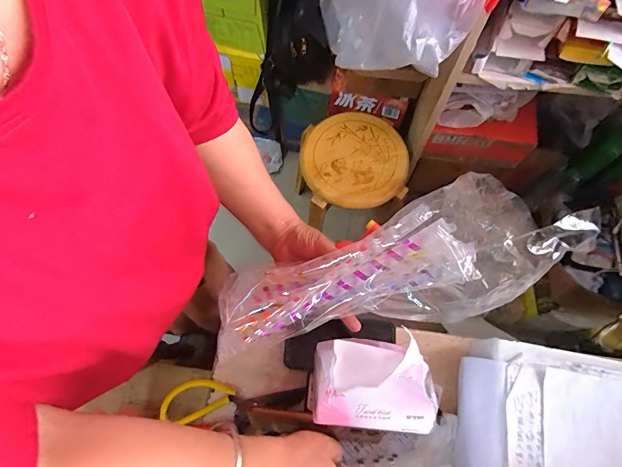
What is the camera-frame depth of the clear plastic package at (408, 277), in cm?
37.8
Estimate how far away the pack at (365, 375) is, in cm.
43.5
